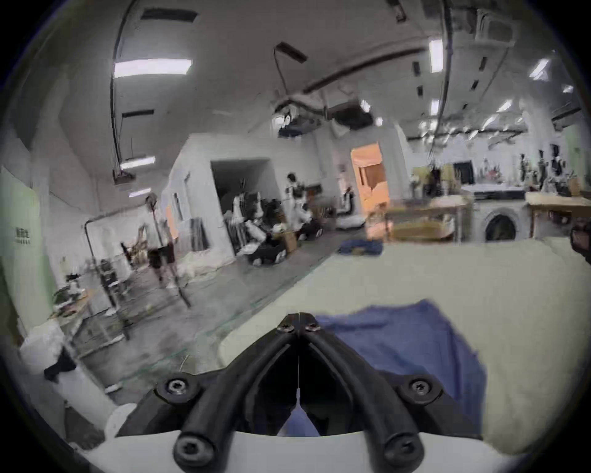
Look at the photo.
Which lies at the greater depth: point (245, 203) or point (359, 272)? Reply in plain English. It would be point (245, 203).
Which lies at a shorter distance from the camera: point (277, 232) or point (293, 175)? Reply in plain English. point (277, 232)
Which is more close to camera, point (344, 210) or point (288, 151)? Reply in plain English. Point (344, 210) sits closer.
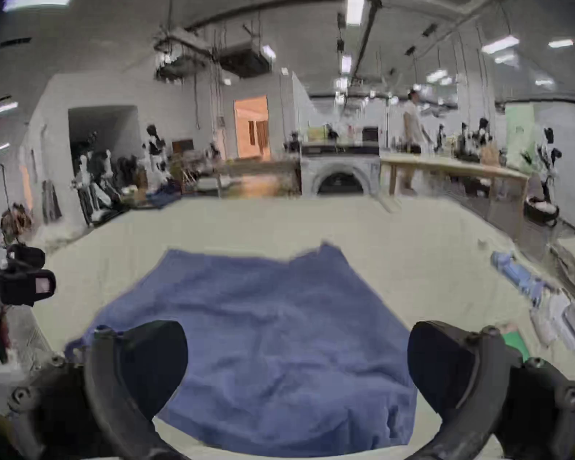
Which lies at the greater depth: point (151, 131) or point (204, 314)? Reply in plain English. It would be point (151, 131).
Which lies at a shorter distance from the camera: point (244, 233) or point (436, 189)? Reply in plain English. point (244, 233)
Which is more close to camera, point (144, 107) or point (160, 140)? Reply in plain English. Point (160, 140) sits closer.
